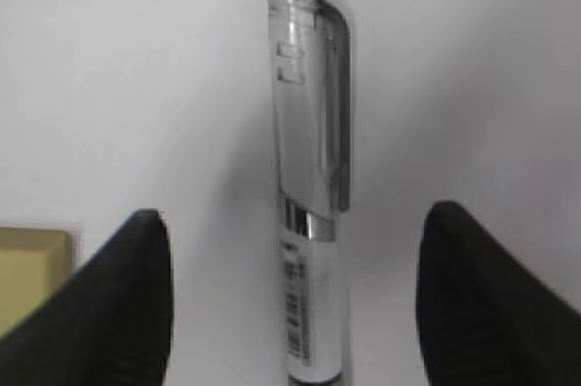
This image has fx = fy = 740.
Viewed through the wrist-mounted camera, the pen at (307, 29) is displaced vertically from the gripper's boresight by three centimetres up.
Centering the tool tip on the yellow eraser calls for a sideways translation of six centimetres left.
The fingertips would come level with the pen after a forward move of four centimetres.
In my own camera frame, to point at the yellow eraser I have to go down.
